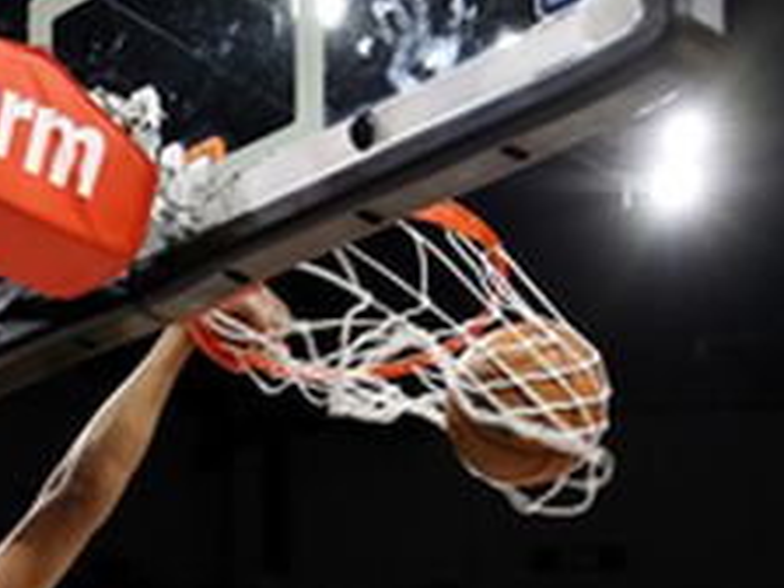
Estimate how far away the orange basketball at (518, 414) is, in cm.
499.2
